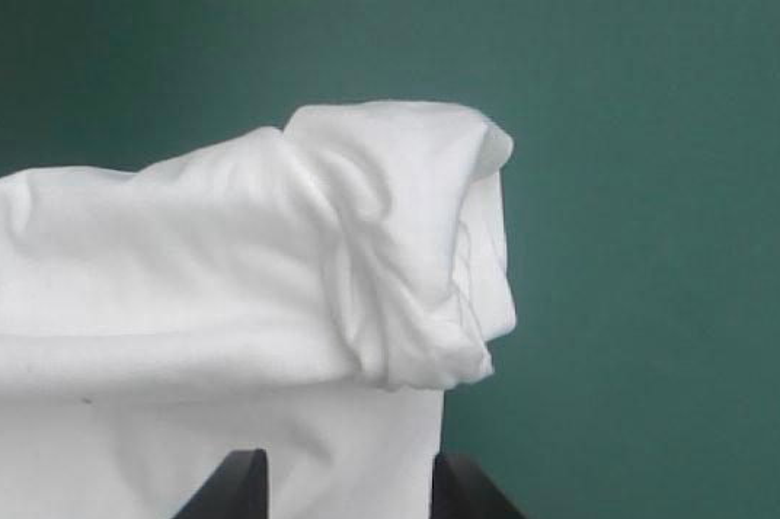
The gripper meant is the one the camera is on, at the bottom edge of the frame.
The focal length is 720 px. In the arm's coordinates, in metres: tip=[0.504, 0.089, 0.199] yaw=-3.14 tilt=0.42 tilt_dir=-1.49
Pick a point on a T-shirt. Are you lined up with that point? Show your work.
T-shirt: pixel (400, 247)
Spot straight below the gripper: (353, 440)
Error right in the image ~ 0.010 m
Error up in the image ~ 0.049 m
Image right, in the arm's axes = (cos(yaw), sin(yaw)) = (cos(-3.14), sin(-3.14)) = (-1.000, -0.002)
Image up, in the arm's axes = (-sin(yaw), cos(yaw)) = (0.002, -1.000)
Move = error right * image right + error up * image up = 0.010 * (-1.000, -0.002) + 0.049 * (0.002, -1.000) = (-0.010, -0.049) m
Goal = tip + move = (0.504, 0.089) + (-0.010, -0.049) = (0.494, 0.040) m
Length of the move = sqrt((-0.010)**2 + (-0.049)**2) = 0.050 m
Lined up (within 0.02 m)? 0.050 >= 0.02, so no
